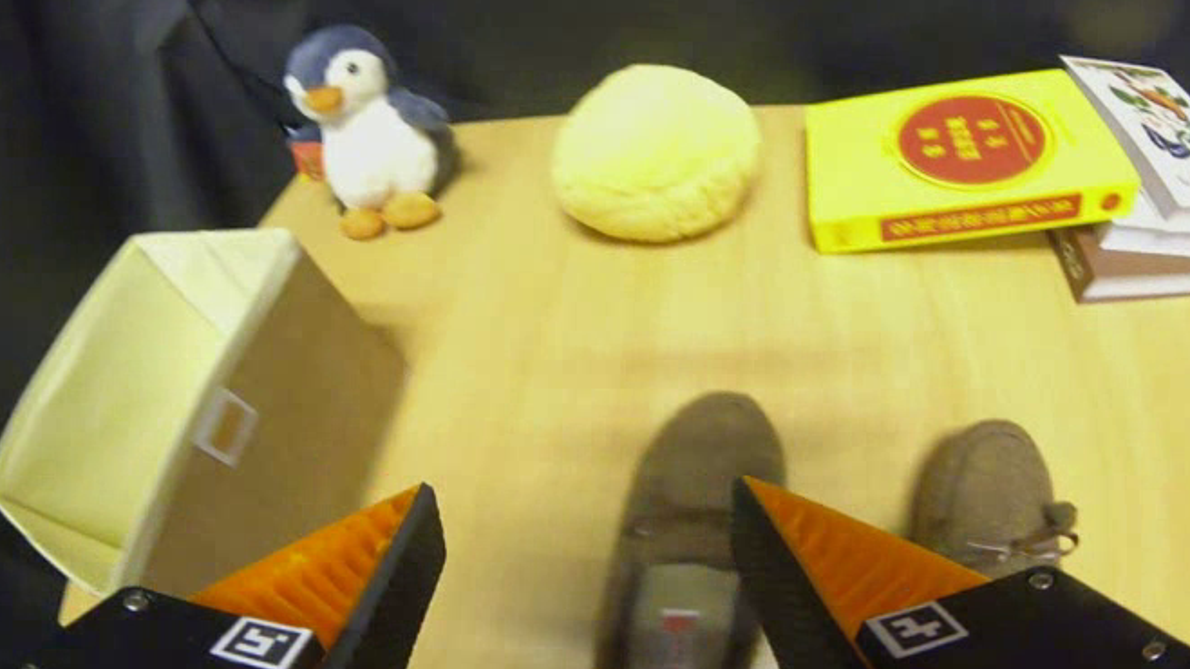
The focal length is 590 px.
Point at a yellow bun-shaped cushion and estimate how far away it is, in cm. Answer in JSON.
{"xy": [655, 145], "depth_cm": 42.4}
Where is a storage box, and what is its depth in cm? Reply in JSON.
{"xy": [205, 407], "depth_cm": 24.0}
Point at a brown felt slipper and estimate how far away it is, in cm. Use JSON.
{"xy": [991, 521], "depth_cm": 20.4}
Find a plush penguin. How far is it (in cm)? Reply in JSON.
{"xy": [389, 150], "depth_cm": 53.0}
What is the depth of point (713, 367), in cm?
39.1
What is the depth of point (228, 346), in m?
0.261
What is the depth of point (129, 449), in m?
0.346
